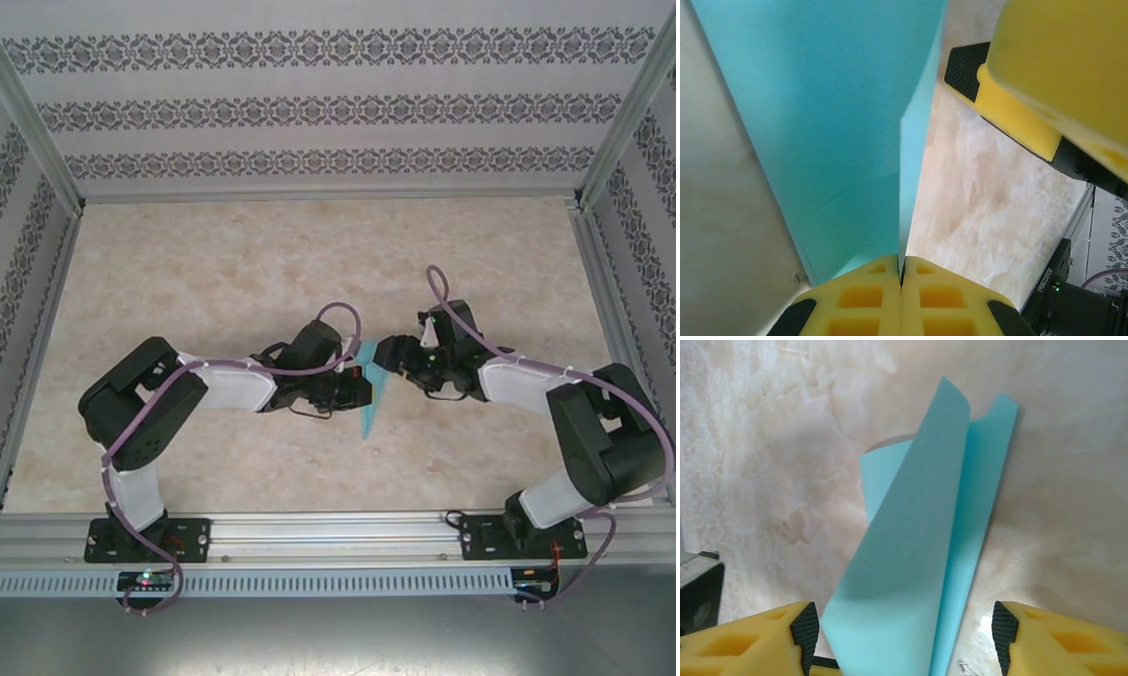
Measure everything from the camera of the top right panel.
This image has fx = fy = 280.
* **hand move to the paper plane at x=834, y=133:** 0.9 inches left, 1.7 inches up and 0.6 inches forward
